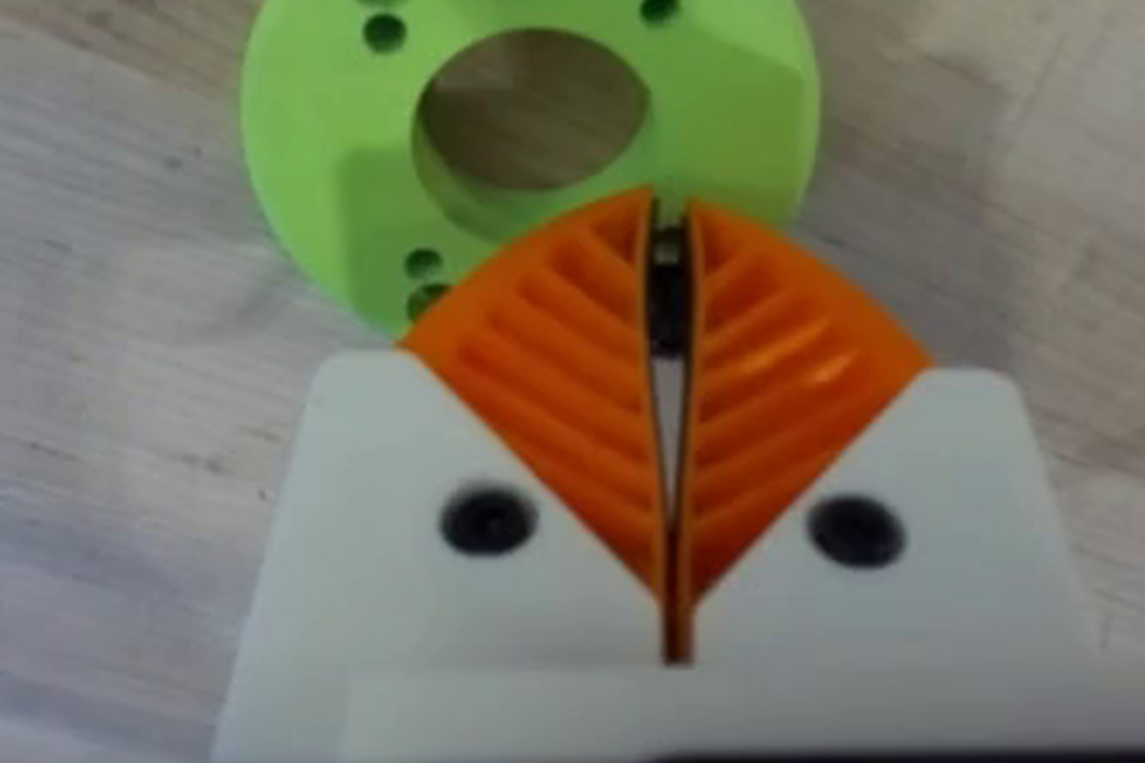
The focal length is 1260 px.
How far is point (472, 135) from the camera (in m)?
0.213
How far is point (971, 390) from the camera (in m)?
0.152
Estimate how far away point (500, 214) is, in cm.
21.2
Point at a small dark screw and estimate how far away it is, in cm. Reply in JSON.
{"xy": [489, 520], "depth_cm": 14.8}
